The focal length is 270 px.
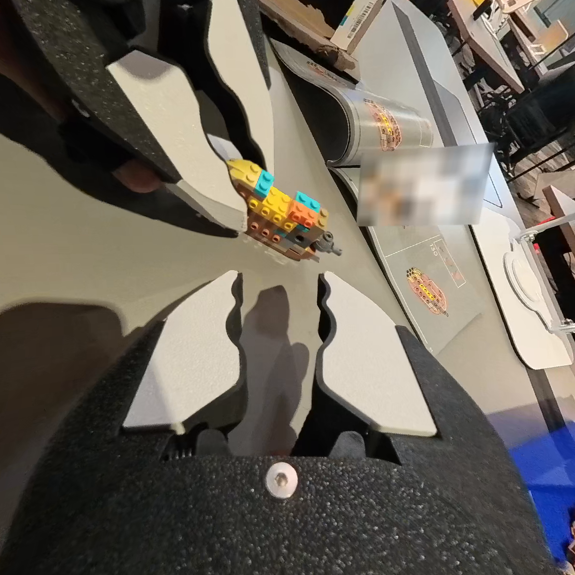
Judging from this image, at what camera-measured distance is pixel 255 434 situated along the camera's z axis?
0.140 meters

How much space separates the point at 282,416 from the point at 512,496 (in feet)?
0.371

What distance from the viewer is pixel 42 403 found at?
0.103m

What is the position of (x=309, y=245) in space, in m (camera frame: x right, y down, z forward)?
(0.014, -0.028, 0.179)

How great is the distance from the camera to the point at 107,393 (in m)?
0.067

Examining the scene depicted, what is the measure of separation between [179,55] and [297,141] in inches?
5.30

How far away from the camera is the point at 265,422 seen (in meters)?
0.145

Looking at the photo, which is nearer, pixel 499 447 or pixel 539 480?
pixel 499 447

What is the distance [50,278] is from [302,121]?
0.783 feet

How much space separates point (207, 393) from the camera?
6.9cm

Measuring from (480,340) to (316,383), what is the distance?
0.933 feet

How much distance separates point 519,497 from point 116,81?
5.99 inches

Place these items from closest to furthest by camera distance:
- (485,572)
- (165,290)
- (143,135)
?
(485,572) < (143,135) < (165,290)

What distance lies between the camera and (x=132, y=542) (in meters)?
0.041

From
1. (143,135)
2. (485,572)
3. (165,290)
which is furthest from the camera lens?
(165,290)

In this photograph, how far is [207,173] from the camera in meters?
0.124

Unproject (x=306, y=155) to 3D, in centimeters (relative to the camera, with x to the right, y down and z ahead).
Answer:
(1.6, -11.7, 24.2)

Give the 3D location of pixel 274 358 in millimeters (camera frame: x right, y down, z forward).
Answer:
(-8, 42, 160)

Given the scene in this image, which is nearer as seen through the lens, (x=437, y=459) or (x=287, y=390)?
(x=437, y=459)

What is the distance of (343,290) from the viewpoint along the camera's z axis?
11.4cm

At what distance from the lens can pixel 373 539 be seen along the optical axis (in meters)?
0.043

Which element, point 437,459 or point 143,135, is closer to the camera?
point 437,459
